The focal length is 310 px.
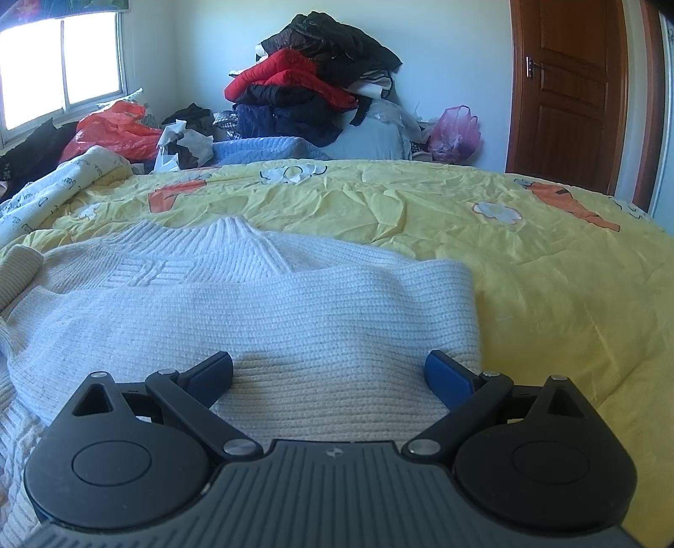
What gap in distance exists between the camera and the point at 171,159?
1.990ft

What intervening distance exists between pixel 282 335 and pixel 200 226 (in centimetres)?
21.3

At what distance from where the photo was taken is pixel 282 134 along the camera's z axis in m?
1.327

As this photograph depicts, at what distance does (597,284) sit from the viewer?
0.191m

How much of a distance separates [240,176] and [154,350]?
0.373 meters

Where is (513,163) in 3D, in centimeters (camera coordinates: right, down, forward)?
(115.5, -75.8, 167.7)

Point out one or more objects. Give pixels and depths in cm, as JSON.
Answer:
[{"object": "sweater", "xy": [261, 304], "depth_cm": 17.6}]

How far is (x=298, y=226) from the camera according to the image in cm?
29.0

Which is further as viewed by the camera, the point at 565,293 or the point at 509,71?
the point at 509,71

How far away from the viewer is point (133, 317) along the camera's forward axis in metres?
0.164

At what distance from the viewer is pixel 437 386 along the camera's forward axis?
12.0 centimetres

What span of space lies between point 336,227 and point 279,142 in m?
0.479

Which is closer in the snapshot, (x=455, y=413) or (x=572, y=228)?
(x=455, y=413)

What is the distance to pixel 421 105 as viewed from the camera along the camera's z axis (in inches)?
67.63

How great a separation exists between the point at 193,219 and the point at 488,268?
30.1cm

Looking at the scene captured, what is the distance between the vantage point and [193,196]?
0.386 m

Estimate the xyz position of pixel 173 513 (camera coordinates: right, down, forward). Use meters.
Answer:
(-0.025, 0.037, 0.035)

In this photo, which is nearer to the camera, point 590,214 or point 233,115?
point 590,214
